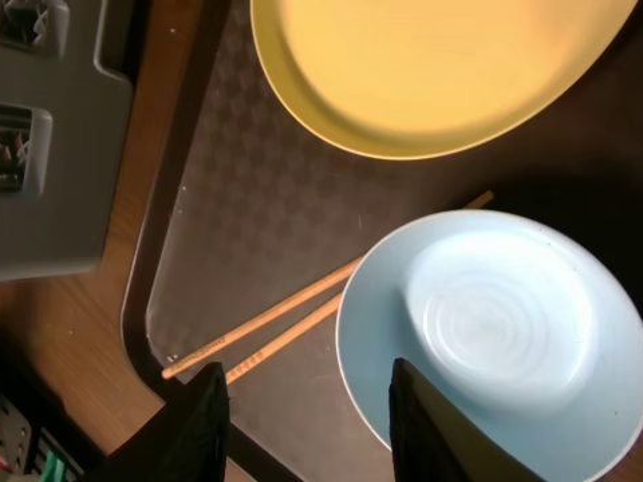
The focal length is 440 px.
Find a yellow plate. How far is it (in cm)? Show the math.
Pixel: (409, 78)
Opposite edges: (268, 79), (576, 79)
Size in pixels = 576 − 268 = 308 px
Real size ≈ 15.2 cm
Distance from the camera = focal length × real size / size in pixels = 440 × 15.2 / 308 = 21.7 cm
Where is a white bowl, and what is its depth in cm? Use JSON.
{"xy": [481, 299], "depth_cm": 21.4}
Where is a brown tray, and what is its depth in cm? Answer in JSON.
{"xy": [272, 206], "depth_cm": 27.5}
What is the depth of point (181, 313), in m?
0.324
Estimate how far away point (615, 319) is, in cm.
16.5
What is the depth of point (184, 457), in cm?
6.5
